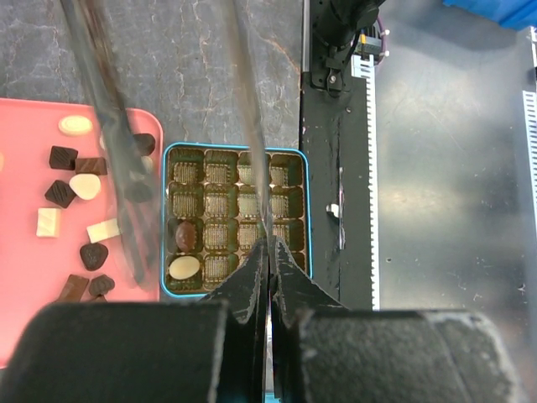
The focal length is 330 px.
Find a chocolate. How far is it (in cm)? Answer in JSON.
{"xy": [60, 193], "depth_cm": 38.9}
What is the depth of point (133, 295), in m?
0.406
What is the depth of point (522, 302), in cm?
57.1
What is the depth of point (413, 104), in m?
0.571
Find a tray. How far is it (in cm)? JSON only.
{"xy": [36, 264], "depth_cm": 38.2}
